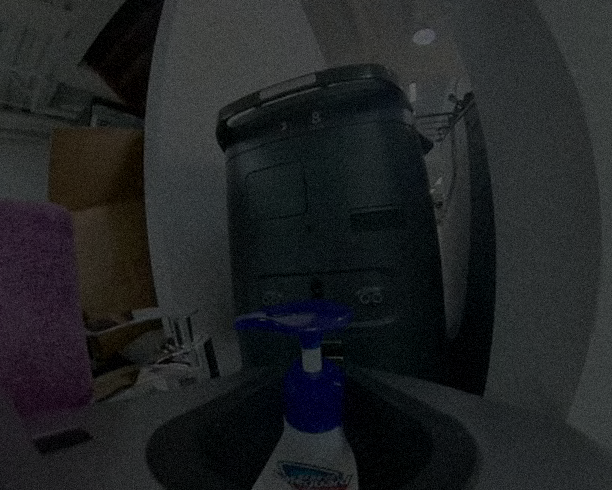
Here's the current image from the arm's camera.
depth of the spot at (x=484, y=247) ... 51.8cm.
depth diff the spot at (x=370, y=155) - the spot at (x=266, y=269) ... -8.9cm.
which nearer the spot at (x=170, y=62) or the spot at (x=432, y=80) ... The spot at (x=170, y=62).
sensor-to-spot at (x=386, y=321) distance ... 45.1cm.
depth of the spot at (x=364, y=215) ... 45.6cm.
